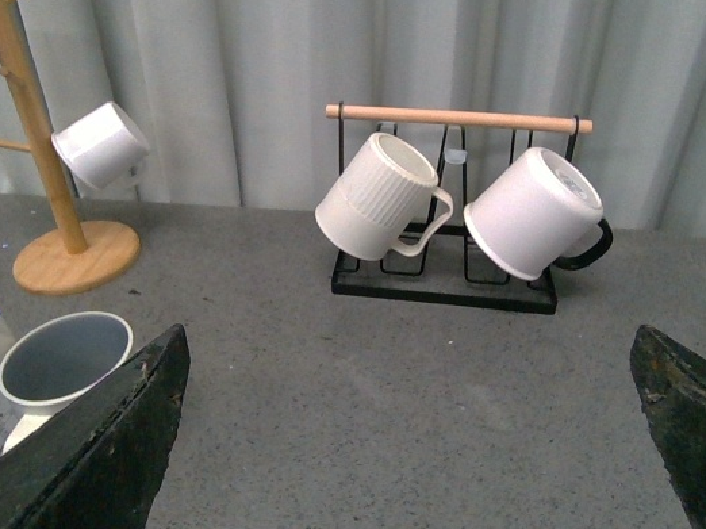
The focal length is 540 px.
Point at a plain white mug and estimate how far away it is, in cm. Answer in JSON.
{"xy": [533, 213], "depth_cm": 45.0}
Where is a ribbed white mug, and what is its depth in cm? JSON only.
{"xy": [380, 198], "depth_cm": 47.2}
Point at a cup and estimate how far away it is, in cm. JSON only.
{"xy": [58, 365], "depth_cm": 38.2}
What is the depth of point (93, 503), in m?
0.070
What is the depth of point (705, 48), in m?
0.560
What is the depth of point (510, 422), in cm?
41.8
